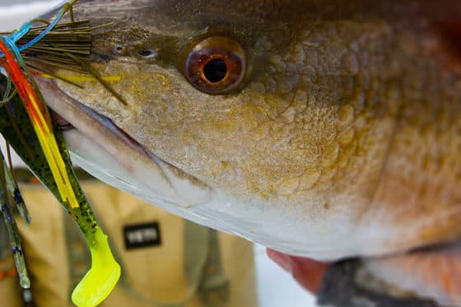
> From the camera, how far is the tan cooler bag at <151, 282>? I need it in m. Round it.
1.93m
> Q: distance between the point at <305, 0> and the tan cooler bag at <151, 282>? I need it in m. Round it.
1.08m
> Depth to the point at <86, 64>, please. I need it in m. Round it.
0.88m
> At what distance from the camera does the point at <305, 0> appear? I need it in m. Round it.
0.95m
> Find the real distance, not the image one, between the point at <86, 64> and the point at <106, 74>. I need it in m. Round it.
0.02m
> How far is the point at <106, 74> from where the picture was taken? I need it in m. Round it.
0.89m
